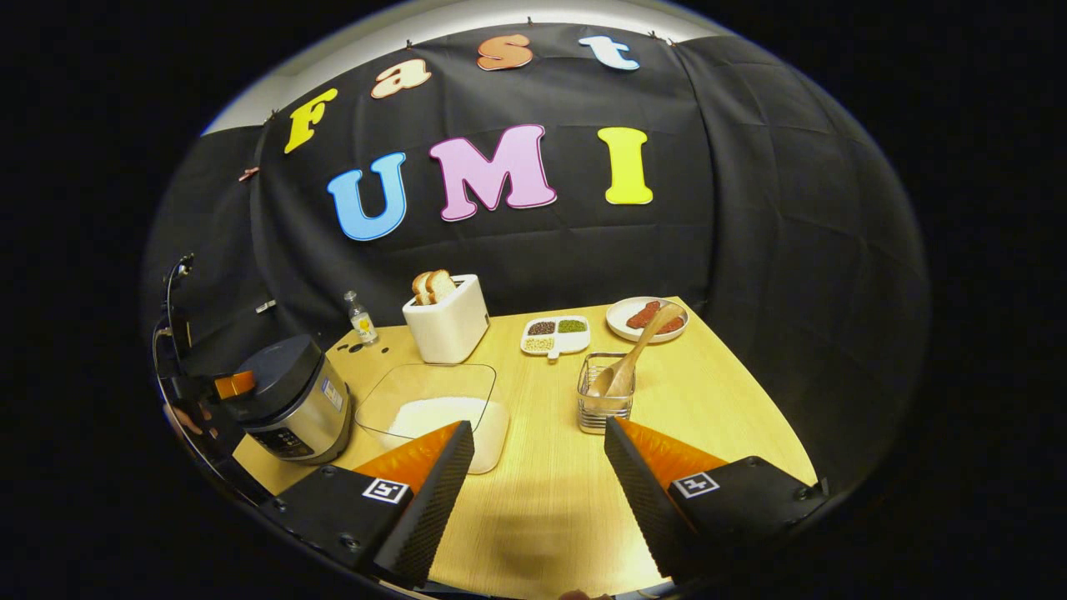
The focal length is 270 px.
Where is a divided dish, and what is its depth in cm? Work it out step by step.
Position in the image: (556, 333)
Edge pixels: (520, 341), (590, 335)
Size in pixels = √((590 - 520)² + (341 - 335)²) = 70 px
Real size ≈ 16.6 cm
Depth = focal length × real size / size in pixels = 270 × 16.6 / 70 = 64.0 cm
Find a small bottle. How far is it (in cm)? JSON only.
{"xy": [360, 317], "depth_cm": 68.7}
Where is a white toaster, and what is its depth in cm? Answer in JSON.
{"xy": [446, 321], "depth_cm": 54.5}
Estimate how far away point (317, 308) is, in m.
0.853
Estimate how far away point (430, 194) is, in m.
0.736
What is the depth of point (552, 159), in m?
0.695
